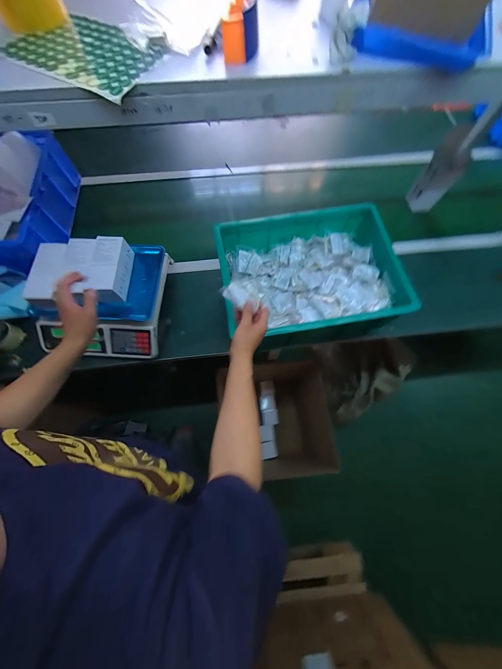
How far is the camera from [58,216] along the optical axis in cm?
88.3

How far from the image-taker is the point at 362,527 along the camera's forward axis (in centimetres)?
137.3

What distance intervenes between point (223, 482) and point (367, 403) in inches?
40.67

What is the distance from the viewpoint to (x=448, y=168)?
827 mm

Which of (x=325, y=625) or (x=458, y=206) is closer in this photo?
(x=325, y=625)

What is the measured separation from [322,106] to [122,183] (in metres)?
0.904

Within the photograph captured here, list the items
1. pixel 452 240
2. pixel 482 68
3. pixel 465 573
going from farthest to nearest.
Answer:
pixel 465 573, pixel 452 240, pixel 482 68

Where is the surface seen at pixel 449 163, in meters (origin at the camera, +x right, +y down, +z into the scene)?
(0.676, -0.581, 0.816)

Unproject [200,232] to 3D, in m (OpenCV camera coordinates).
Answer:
(-0.250, -0.504, 1.186)

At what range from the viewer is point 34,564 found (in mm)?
164

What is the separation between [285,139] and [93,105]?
110.0 centimetres

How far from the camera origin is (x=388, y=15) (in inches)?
18.52

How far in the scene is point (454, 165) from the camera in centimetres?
82.0

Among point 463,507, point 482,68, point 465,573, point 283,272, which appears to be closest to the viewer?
point 482,68

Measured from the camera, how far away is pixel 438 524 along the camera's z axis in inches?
50.78

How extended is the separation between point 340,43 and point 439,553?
1.928 meters

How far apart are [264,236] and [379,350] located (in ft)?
2.891

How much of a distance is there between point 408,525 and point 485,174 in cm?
182.8

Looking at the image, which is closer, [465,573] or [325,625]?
[325,625]

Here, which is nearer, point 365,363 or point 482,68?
point 482,68

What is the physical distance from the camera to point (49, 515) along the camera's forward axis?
0.592 ft

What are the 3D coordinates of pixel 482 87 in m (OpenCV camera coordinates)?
(0.462, -0.492, 0.478)

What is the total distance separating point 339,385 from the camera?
124.7 centimetres
